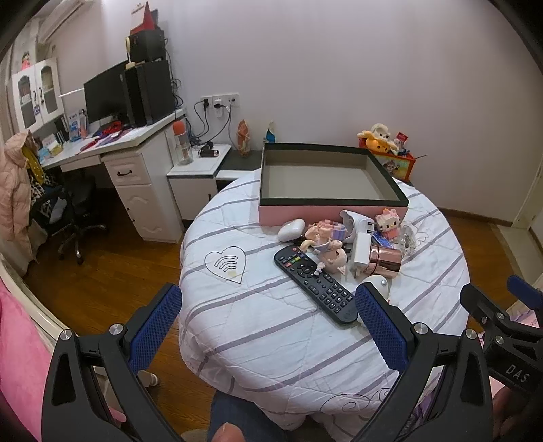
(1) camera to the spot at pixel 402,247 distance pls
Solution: 305 millimeters.
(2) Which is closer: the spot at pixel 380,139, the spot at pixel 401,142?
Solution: The spot at pixel 380,139.
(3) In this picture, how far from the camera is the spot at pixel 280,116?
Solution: 1169 millimeters.
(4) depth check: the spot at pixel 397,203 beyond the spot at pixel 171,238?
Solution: No.
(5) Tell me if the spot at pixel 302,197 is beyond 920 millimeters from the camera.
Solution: No.
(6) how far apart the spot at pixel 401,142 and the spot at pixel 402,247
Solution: 1149 millimeters.
